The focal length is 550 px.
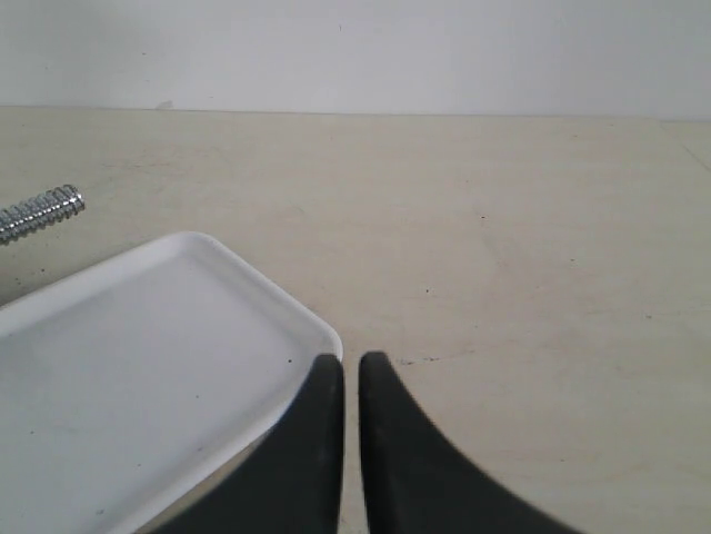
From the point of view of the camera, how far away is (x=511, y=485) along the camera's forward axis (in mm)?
295

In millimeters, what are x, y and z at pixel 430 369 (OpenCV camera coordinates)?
(50, 83, 358)

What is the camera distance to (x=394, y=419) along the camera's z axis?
0.286 feet

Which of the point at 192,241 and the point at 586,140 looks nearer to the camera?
the point at 192,241

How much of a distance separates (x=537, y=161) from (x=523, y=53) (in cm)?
14.0

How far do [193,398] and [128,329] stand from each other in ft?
0.268

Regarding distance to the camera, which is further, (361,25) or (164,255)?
(361,25)

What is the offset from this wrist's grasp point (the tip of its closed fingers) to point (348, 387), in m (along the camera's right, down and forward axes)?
(-0.005, 0.057, 0.223)

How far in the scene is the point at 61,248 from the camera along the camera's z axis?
17.80 inches

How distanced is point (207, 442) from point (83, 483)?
64 mm

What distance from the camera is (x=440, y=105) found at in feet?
2.281

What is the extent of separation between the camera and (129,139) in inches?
24.71

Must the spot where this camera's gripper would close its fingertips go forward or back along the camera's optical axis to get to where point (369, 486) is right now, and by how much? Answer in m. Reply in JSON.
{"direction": "back", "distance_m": 0.027}

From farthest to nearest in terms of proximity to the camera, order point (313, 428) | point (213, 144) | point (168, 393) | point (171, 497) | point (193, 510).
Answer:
point (213, 144) → point (168, 393) → point (171, 497) → point (313, 428) → point (193, 510)

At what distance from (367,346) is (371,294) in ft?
0.181

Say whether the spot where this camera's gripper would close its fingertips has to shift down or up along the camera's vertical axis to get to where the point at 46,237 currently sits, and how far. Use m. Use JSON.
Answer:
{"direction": "up", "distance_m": 0.038}

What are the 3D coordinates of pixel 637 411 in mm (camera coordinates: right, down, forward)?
(173, 103, 338)

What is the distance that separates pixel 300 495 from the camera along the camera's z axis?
0.221ft

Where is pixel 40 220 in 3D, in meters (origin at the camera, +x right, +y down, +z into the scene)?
(-0.221, -0.016, 0.390)

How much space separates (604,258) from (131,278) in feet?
1.264

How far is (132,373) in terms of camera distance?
350 millimetres

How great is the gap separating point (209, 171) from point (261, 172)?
5.4cm

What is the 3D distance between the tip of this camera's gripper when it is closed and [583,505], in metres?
0.228

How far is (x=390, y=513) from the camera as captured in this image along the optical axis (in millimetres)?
63

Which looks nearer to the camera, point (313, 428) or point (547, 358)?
point (313, 428)

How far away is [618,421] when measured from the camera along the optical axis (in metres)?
0.331

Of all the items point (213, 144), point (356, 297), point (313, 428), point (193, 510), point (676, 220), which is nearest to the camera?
point (193, 510)
